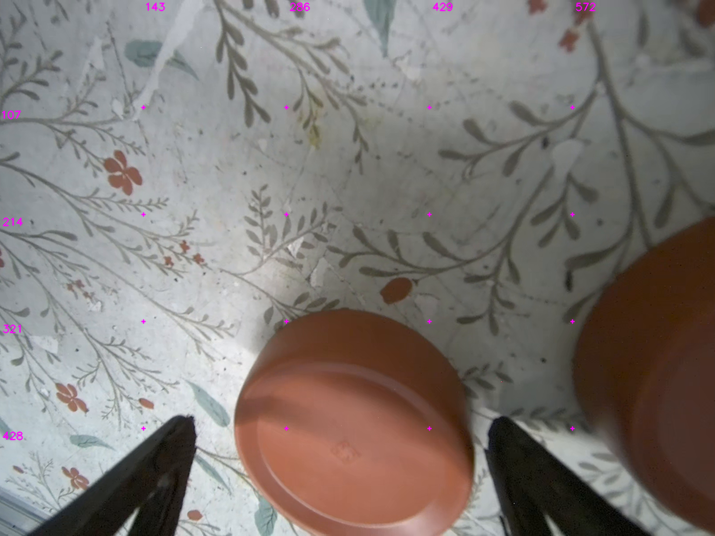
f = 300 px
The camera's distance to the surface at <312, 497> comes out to 107 millimeters.
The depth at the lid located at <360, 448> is 93 millimeters.
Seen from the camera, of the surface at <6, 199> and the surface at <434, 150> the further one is the surface at <6, 199>.
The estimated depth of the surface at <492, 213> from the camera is 86 millimeters.
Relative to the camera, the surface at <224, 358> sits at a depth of 122 millimeters.
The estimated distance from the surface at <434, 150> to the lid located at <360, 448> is 85 millimeters.
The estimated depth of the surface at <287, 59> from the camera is 82 millimeters.
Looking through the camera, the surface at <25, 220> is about 117 millimeters away.
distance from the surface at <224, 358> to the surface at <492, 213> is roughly 111 millimeters
